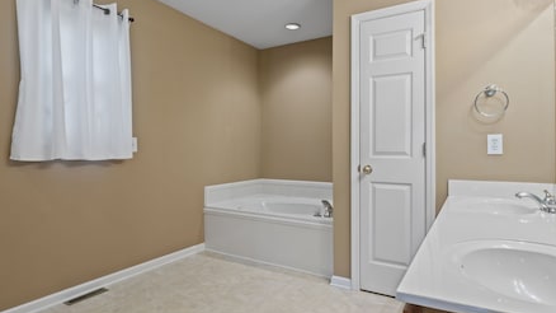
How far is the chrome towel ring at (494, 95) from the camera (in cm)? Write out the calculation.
Edge pixels: (472, 101), (510, 101)
Actual size ≈ 23.8 cm
Size in pixels = 510 − 472 = 38 px
Focal length ≈ 320 px
Distance = focal length × actual size ÷ size in pixels = 320 × 23.8 ÷ 38 = 200.4 cm
